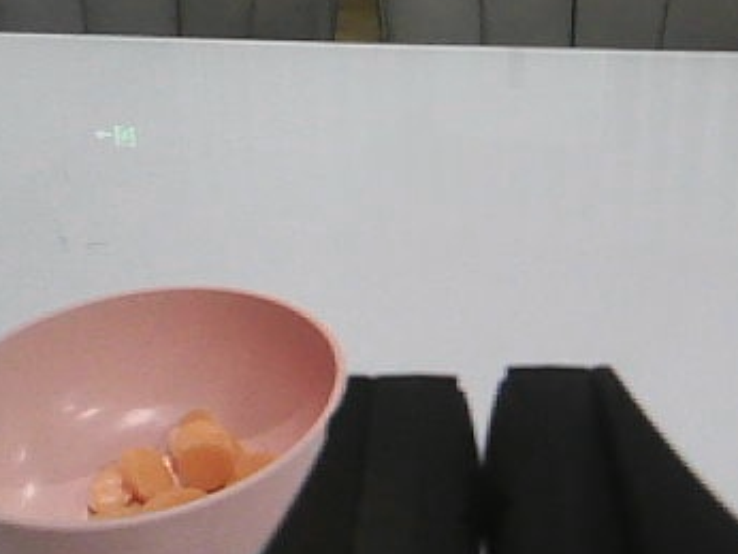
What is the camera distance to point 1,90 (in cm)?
83.0

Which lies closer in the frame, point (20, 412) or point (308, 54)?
point (20, 412)

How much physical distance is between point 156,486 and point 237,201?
0.897 ft

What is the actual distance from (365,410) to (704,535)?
0.038m

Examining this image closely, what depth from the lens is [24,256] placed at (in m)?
0.580

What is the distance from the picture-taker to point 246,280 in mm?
549

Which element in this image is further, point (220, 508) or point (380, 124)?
point (380, 124)

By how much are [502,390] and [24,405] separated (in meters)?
0.316

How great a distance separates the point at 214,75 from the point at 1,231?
0.287m

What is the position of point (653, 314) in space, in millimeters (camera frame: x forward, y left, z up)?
(504, -137, -18)

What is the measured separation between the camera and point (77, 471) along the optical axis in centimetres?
40.4

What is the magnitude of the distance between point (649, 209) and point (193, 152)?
0.991 ft

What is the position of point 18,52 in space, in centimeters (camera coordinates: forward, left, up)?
(92.5, 30.2, 19.5)

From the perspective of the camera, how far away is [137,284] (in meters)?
0.551

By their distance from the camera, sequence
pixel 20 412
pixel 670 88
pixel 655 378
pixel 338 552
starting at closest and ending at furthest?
pixel 338 552 < pixel 20 412 < pixel 655 378 < pixel 670 88

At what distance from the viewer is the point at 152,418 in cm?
42.1

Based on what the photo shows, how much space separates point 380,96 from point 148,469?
0.462 meters

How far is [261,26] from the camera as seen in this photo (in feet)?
4.489

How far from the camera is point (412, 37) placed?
1.251 meters

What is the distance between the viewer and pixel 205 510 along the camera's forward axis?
310 millimetres

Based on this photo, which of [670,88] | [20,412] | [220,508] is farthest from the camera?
[670,88]

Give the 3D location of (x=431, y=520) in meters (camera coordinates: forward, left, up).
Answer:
(0.093, -0.006, -0.021)
